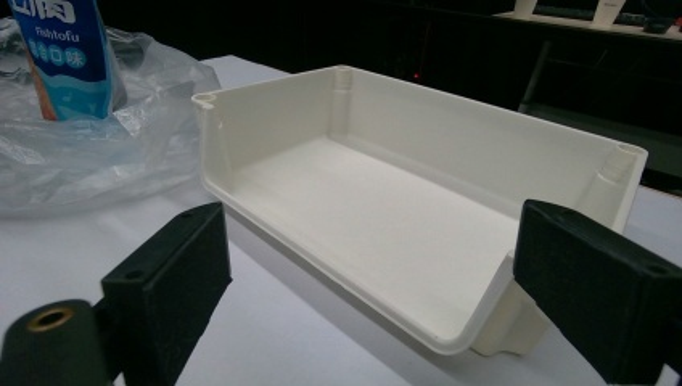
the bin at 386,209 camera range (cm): 30.6
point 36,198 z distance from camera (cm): 24.7
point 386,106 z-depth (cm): 37.7
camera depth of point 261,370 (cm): 17.5
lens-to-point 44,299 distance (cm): 20.6
